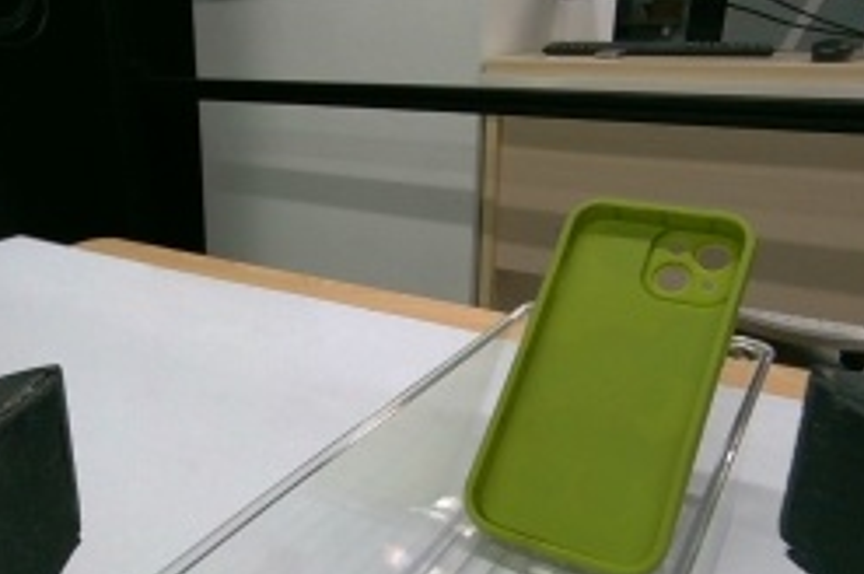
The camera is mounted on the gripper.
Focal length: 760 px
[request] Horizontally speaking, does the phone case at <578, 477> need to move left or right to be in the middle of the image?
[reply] left
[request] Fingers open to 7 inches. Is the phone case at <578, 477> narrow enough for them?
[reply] yes
